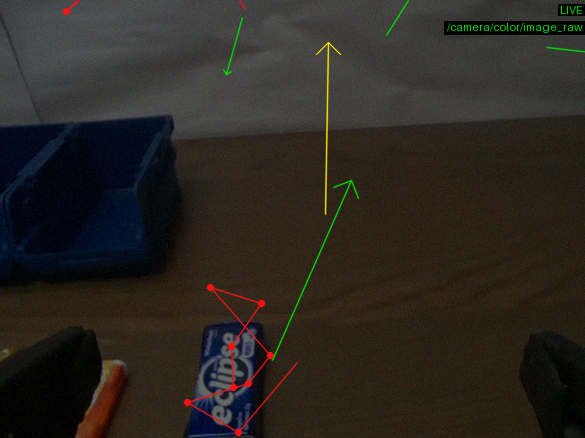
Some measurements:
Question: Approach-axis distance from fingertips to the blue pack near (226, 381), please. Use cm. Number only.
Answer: 10.5

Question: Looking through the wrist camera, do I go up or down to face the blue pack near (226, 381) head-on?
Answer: down

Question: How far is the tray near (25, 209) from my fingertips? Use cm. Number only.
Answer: 33.4

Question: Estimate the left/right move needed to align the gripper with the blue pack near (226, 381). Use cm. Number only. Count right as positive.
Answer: -5.3

